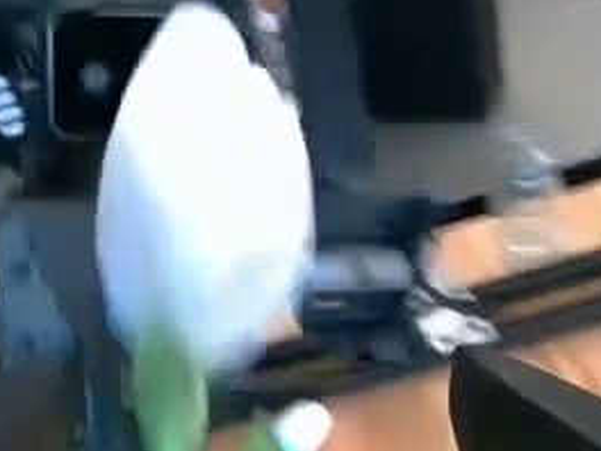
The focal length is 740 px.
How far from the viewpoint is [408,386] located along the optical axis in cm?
65.8

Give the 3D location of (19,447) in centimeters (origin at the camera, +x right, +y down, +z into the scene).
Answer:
(-3.0, 2.3, 7.4)

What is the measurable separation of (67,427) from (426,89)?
9.383 feet

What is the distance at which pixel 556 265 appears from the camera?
2.346 ft

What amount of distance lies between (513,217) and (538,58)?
261.5 cm

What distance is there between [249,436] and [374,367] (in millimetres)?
124

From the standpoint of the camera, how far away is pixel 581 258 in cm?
71.5

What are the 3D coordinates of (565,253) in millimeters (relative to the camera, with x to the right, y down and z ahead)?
(241, 27, 727)

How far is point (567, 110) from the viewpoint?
275.3 cm

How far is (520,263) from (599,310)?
0.090m

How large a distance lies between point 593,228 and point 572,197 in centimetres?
6.6

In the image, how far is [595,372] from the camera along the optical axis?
624mm

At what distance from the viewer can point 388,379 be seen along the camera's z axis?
0.661 meters

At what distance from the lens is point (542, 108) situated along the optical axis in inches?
110.85

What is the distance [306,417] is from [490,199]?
293mm

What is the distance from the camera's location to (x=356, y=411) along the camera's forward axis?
648mm

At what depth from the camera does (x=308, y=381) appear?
655mm

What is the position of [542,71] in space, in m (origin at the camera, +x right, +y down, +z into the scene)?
(0.919, -0.591, 3.060)
